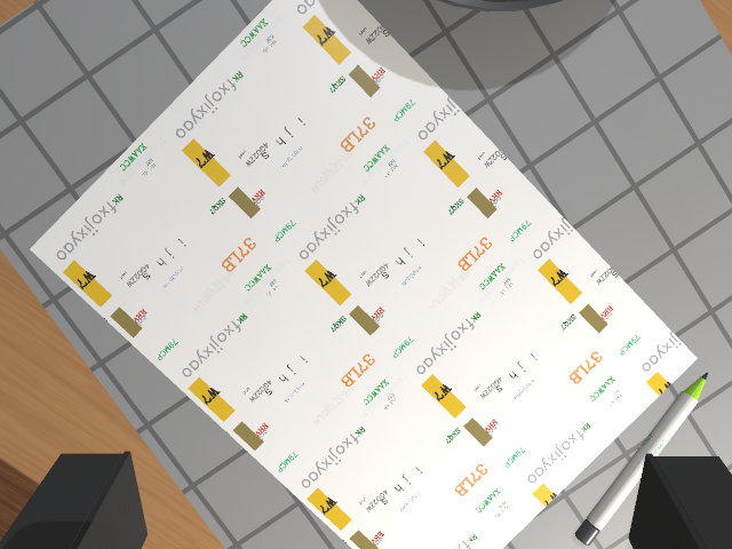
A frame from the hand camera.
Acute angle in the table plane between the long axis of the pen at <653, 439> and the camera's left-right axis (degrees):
54
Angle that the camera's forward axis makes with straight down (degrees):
6
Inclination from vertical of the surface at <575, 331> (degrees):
90
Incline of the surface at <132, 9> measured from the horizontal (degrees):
0
